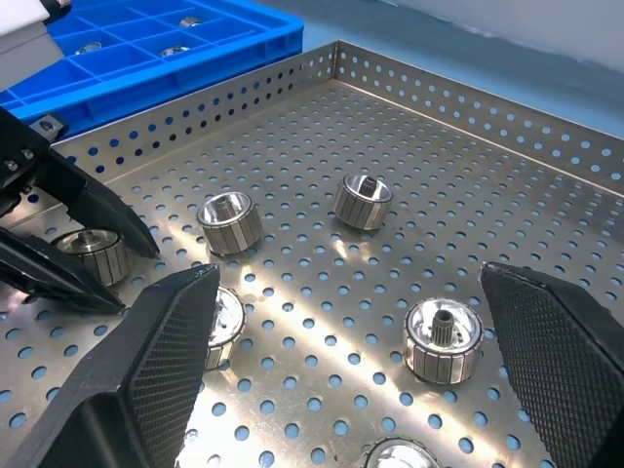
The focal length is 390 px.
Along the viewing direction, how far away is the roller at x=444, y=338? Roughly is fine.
19cm
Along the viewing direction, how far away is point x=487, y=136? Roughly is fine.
38cm
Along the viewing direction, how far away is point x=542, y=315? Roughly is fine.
8cm
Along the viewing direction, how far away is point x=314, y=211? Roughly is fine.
30cm
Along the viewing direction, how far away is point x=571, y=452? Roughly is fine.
7cm
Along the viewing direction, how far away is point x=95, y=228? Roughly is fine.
23cm
